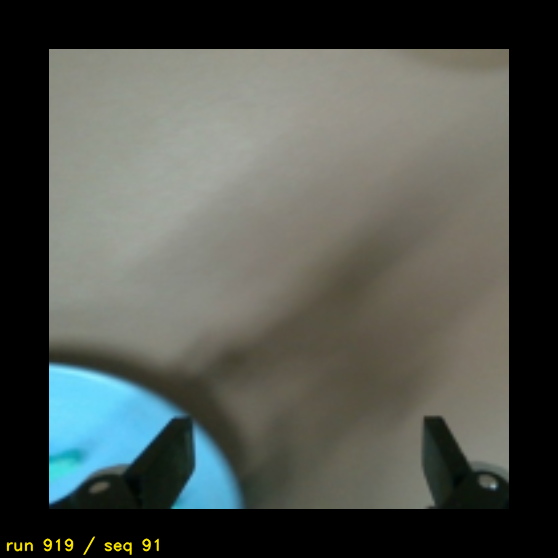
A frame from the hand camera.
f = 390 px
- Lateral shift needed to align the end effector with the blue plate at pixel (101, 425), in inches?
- Left: 4.4 inches
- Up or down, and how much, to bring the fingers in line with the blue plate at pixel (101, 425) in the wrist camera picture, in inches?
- Down: 0.7 inches
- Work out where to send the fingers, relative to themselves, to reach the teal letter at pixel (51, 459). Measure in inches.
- Left: 5.4 inches, then down: 1.4 inches, then forward: 1.3 inches
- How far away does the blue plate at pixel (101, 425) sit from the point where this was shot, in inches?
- About 8.0 inches
